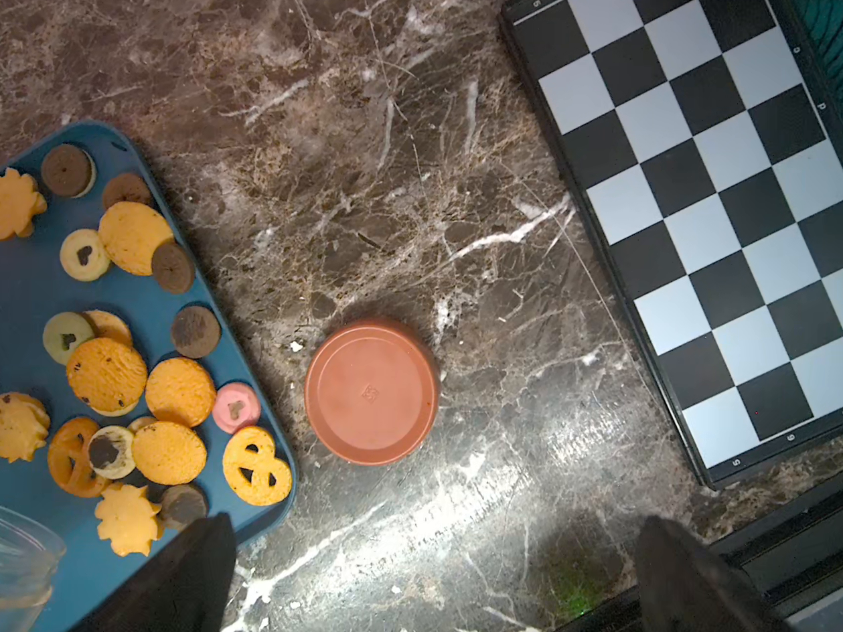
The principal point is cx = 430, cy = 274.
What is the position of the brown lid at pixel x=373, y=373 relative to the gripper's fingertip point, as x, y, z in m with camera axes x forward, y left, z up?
(0.174, 0.035, 0.002)
